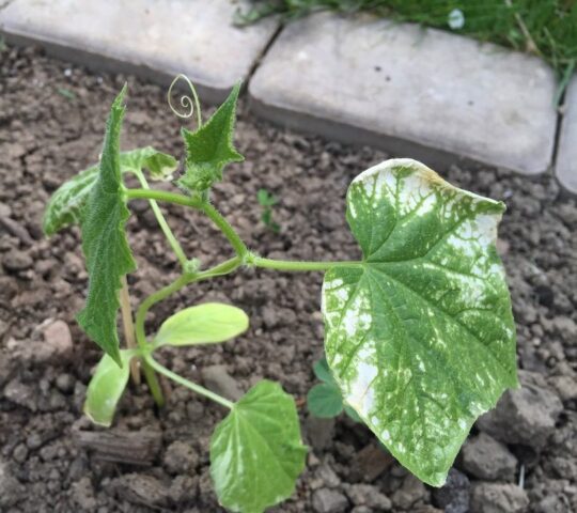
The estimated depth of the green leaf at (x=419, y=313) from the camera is 367 mm.
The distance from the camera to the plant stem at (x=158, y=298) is 410 mm.
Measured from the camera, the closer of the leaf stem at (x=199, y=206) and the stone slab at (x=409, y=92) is the leaf stem.
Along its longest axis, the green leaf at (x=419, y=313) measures 101 mm.
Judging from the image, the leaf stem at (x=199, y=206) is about 41 mm long.
